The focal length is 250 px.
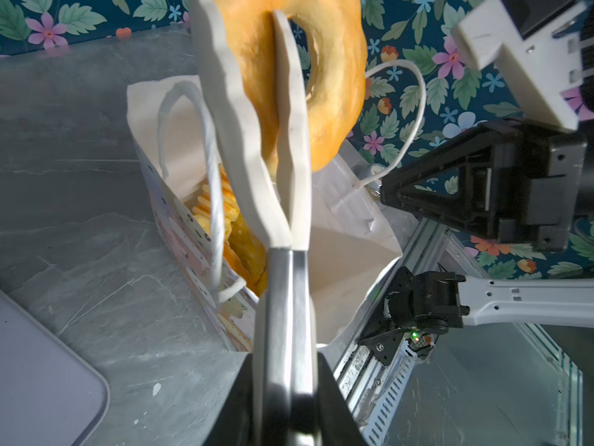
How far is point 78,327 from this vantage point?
0.995 feet

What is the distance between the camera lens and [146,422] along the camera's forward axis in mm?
300

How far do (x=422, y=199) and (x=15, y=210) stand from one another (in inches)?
19.48

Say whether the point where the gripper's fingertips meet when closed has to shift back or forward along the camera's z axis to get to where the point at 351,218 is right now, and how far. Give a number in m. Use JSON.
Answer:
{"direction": "forward", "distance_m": 0.152}

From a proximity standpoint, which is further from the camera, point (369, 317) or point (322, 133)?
point (369, 317)

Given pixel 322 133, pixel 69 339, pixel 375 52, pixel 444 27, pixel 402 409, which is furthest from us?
pixel 375 52

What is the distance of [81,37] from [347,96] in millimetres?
612

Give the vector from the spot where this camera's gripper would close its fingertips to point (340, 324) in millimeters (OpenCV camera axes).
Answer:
(34, 12, 75)

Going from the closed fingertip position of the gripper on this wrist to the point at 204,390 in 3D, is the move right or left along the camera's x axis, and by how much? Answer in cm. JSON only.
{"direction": "left", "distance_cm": 12.4}

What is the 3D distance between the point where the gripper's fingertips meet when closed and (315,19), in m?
0.142

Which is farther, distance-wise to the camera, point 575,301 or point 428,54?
point 428,54

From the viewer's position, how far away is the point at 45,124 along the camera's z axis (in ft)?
1.223

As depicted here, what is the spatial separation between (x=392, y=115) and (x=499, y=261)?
448mm

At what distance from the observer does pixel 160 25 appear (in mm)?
559

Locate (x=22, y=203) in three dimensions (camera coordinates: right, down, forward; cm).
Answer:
(-37.9, -2.5, 32.5)

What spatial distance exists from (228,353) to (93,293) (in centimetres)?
20.1

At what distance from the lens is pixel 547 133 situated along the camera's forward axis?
0.151 meters

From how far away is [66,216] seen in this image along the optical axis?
1.119 feet

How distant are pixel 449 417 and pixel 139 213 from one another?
25.96 inches

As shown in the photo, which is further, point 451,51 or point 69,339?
point 451,51

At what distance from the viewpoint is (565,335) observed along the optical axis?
74.0 centimetres

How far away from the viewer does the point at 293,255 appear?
74mm

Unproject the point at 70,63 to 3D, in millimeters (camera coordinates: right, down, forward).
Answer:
(-402, -265, 425)

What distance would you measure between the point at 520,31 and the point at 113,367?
18.86 inches

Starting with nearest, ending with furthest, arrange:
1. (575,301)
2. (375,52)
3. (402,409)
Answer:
(575,301) < (402,409) < (375,52)

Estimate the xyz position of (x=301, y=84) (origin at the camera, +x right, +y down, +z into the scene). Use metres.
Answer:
(0.001, -0.047, 0.090)

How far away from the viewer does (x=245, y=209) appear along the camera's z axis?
77 mm
